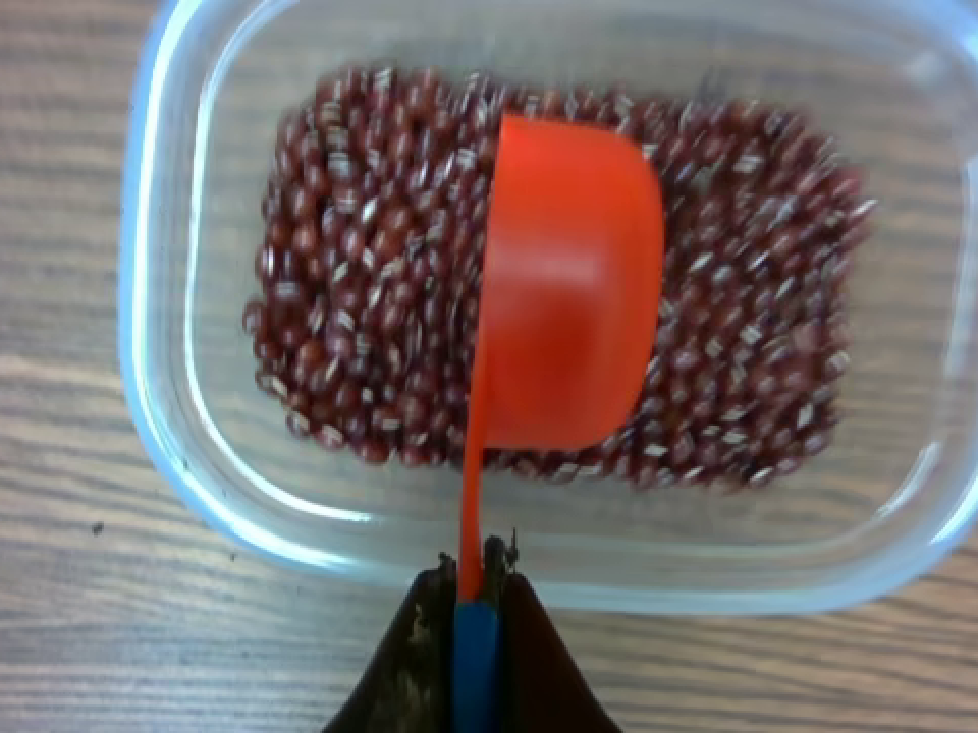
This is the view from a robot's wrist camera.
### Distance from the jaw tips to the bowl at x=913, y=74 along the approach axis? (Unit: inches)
5.2in

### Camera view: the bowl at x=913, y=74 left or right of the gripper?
right

